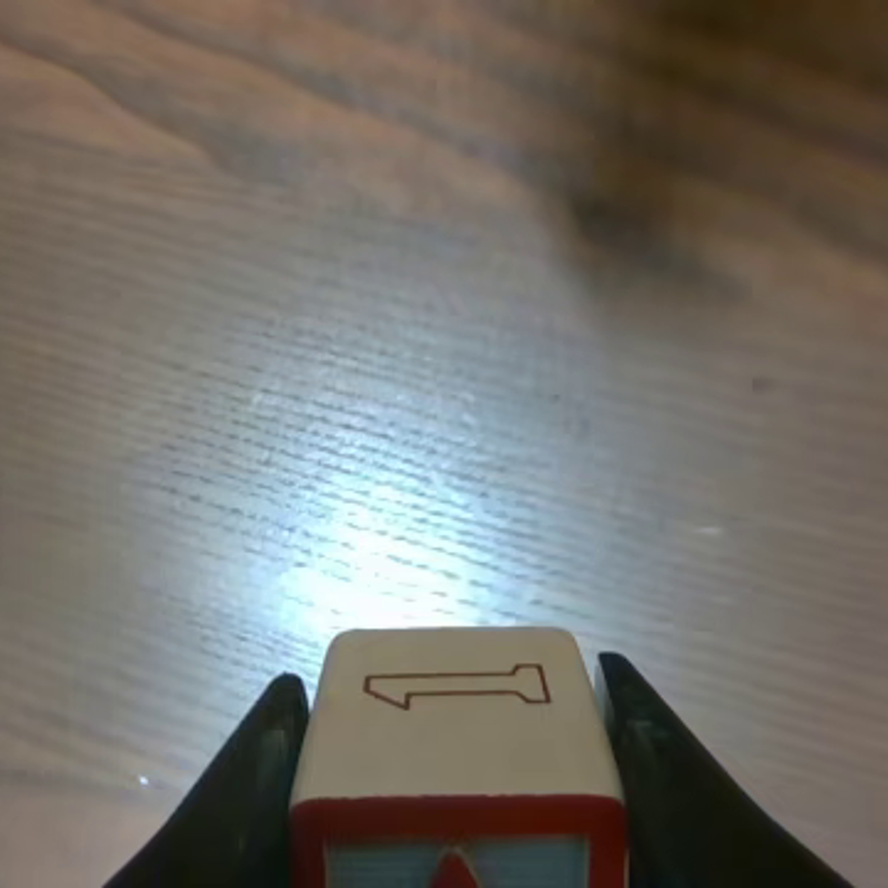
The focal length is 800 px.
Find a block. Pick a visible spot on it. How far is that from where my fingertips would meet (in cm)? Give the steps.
Where the fingertips would meet: at (426, 733), depth ≈ 9.5 cm
Block: at (455, 780), depth ≈ 7.2 cm
Forward = object depth − fingertip depth = 7.2 − 9.5 = -2.3 cm
Right of the fingertips ≈ 0.3 cm
Down from the fingertips ≈ -0.4 cm
Straight-line distance = √(forward² + right² + down²) = √((-2.3)² + 0.3² + (-0.4)²) = 2.4 cm
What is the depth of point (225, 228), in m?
0.18
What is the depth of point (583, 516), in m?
0.19
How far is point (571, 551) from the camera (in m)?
0.19
